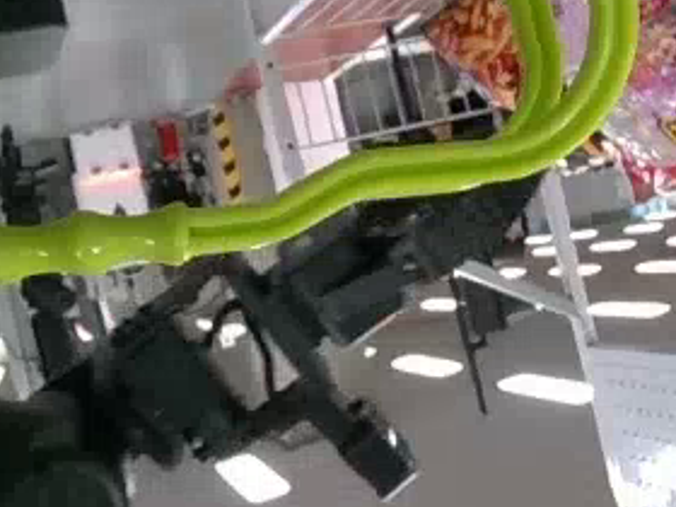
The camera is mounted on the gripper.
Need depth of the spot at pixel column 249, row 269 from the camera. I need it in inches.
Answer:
21 in
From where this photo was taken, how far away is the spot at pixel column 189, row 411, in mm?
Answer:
536 mm
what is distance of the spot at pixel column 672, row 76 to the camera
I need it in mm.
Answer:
637 mm
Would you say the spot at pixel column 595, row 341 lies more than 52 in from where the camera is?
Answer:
nope
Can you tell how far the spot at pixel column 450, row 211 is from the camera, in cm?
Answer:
48 cm
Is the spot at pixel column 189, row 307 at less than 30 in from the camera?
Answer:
yep
